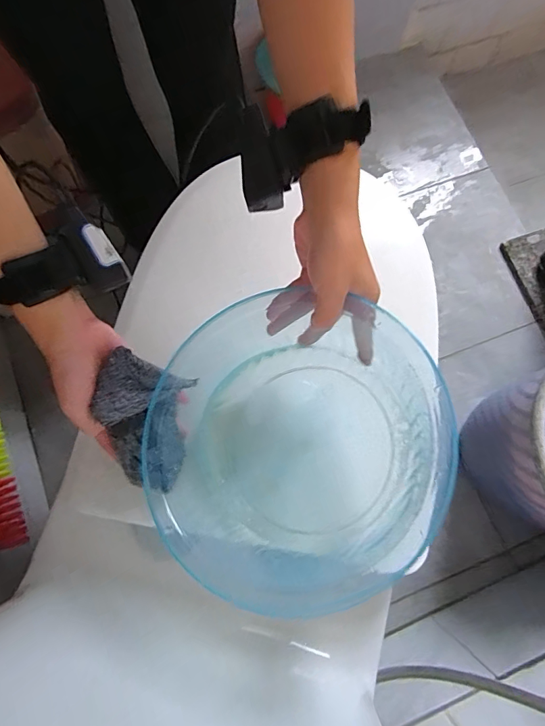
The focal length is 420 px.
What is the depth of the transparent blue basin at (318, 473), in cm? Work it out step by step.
Edges: (280, 290), (280, 618)
True size ≈ 29.7 cm
Apparent size = 618 - 290 = 328 px
Distance from the camera = focal length × true size / apparent size = 420 × 29.7 / 328 = 38.0 cm
